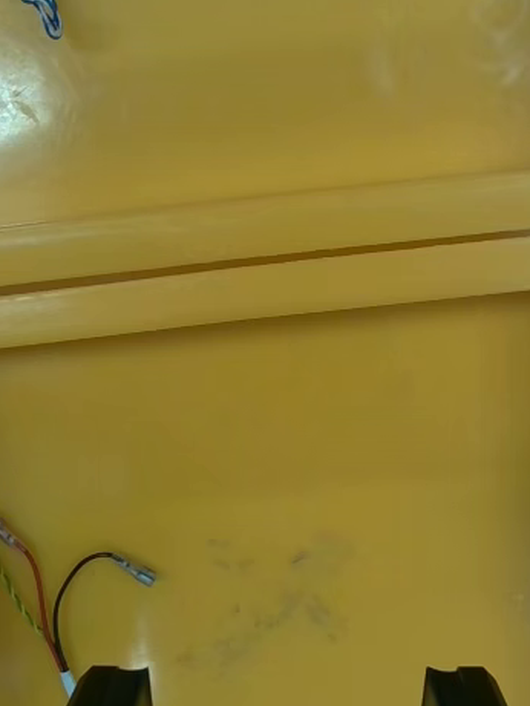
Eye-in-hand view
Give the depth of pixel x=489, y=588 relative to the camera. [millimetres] 260 mm.
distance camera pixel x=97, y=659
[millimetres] 277 mm.
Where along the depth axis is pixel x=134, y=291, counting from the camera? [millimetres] 177 mm.
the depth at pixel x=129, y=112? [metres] 0.23 m.
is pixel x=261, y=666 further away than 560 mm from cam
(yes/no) No.
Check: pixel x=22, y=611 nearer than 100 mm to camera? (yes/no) No.
